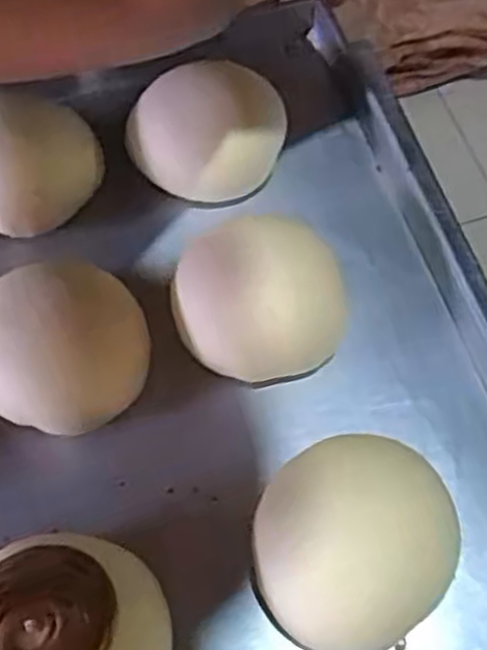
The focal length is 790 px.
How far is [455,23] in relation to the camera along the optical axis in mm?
1470

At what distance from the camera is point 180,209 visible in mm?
492

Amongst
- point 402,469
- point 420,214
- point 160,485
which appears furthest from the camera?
point 420,214

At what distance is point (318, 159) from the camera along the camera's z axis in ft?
1.68

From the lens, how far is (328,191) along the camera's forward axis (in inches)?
19.72

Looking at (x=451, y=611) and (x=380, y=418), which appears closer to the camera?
(x=451, y=611)

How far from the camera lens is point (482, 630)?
1.175 feet

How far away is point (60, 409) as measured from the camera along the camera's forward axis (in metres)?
0.40

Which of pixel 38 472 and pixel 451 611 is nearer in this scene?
pixel 451 611

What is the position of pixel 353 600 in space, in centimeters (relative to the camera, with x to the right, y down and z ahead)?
(4.8, 12.0, 33.3)

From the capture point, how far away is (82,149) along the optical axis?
475 millimetres

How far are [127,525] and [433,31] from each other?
1.34 meters

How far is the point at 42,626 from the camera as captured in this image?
31.8 cm

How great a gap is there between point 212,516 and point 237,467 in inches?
1.12

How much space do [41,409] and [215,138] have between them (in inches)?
7.20

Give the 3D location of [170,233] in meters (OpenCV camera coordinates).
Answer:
(-0.044, -0.055, 0.486)

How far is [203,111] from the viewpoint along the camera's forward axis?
470 millimetres

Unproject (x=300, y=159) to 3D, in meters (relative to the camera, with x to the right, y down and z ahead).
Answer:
(0.037, -0.105, 0.516)

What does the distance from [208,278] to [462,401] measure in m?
0.15

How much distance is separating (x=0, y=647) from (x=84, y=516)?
0.10 m

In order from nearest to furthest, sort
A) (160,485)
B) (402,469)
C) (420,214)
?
(402,469) < (160,485) < (420,214)

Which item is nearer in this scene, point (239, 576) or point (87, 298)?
point (239, 576)
